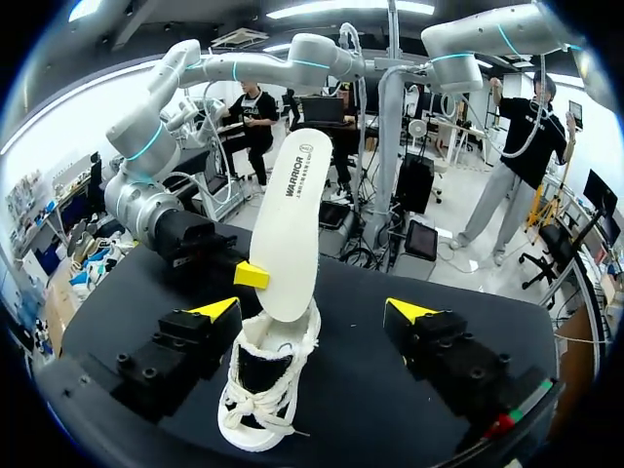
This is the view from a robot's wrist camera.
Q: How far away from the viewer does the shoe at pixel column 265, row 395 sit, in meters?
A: 0.162 m
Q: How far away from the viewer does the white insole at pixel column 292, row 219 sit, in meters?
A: 0.238 m
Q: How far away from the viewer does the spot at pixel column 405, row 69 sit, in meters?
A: 0.570 m
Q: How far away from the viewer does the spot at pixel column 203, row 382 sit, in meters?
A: 0.218 m
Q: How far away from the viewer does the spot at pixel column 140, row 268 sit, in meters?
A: 0.397 m
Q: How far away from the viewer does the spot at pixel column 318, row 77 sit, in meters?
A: 0.461 m
